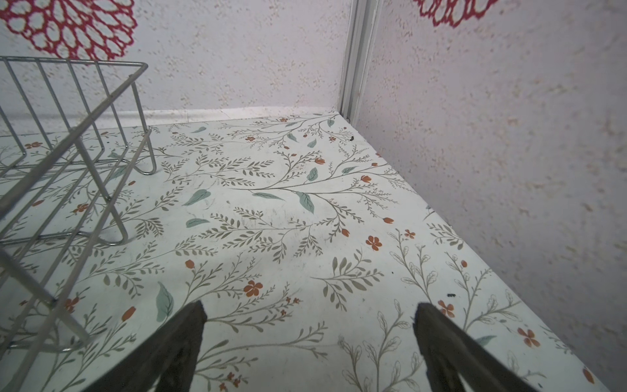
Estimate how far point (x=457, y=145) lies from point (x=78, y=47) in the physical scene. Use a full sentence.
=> The real-world distance between point (x=78, y=47) and point (x=457, y=145) is approximately 576 mm.
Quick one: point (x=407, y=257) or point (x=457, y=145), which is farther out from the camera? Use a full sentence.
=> Of point (x=457, y=145) and point (x=407, y=257), the one with the larger depth is point (x=457, y=145).
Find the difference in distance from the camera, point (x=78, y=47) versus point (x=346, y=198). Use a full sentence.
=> With point (x=346, y=198) set to zero depth, point (x=78, y=47) sits at 52 mm.
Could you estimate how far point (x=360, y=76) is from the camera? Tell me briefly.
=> The image puts point (x=360, y=76) at a depth of 466 mm.
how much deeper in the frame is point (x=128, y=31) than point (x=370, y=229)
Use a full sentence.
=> The front-to-back separation from point (x=370, y=229) back to point (x=128, y=31) is 95 mm.
